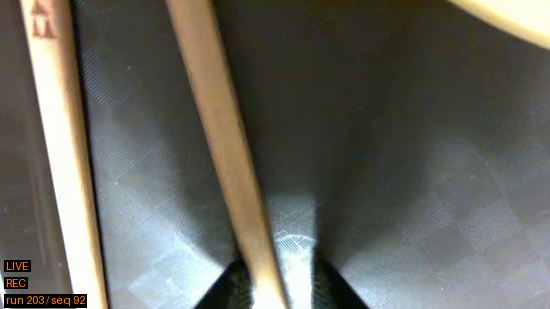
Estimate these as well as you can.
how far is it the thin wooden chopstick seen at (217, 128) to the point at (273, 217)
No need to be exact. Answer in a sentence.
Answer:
The straight-line distance between the thin wooden chopstick seen at (217, 128) and the point at (273, 217) is 3 centimeters.
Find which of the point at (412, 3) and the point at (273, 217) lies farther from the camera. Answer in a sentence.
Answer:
Ranking the point at (412, 3) and the point at (273, 217) by depth, the farther comes out as the point at (273, 217).
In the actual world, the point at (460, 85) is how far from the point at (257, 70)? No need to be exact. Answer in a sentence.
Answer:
The straight-line distance between the point at (460, 85) and the point at (257, 70) is 4 centimeters.
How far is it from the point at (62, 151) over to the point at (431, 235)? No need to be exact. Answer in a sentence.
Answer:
Measured in 3D, the distance from the point at (62, 151) to the point at (431, 235) is 9 centimeters.
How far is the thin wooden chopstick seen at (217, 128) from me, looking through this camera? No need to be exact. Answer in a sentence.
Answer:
The depth of the thin wooden chopstick seen at (217, 128) is 7 centimeters.
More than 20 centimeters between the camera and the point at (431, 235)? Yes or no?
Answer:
No.
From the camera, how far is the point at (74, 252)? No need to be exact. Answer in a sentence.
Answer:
The range from the camera to the point at (74, 252) is 9 centimeters.
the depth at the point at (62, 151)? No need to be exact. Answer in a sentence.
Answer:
The point at (62, 151) lies at roughly 8 centimeters from the camera.
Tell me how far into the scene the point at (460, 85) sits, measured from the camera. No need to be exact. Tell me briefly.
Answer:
The point at (460, 85) is at a depth of 7 centimeters.
